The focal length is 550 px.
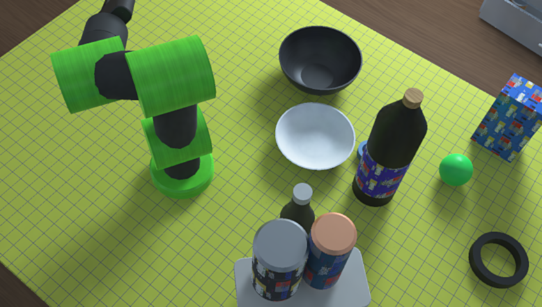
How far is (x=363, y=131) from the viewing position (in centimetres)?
119.5

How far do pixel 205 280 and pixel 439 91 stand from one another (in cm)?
68.6

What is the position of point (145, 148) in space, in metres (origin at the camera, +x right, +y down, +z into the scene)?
(-0.263, -0.010, 1.145)

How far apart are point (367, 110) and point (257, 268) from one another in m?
0.669

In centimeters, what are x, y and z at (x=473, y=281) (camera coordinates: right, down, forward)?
(38.2, 24.1, 102.8)

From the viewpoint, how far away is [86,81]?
31.73 inches

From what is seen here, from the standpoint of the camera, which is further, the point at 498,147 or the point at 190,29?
the point at 190,29

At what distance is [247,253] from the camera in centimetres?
103.5

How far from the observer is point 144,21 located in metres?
1.334

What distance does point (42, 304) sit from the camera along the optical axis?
1.656 m

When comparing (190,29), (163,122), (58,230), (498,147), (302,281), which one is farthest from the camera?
(190,29)

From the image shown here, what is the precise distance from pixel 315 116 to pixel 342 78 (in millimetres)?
129

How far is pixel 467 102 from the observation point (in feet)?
4.102

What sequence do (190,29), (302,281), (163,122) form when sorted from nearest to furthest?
(302,281) → (163,122) → (190,29)

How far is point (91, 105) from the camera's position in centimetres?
83.6

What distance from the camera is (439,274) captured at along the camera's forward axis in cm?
103.2

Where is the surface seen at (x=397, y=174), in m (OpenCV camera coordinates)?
(0.230, 0.039, 0.991)

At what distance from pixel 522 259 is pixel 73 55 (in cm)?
86.9

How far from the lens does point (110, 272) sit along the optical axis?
1.003 metres

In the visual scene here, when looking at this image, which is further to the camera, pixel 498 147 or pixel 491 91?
pixel 491 91

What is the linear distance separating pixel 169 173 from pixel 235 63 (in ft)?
1.147

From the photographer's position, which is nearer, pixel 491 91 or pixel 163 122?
pixel 163 122

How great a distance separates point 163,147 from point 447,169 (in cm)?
55.9
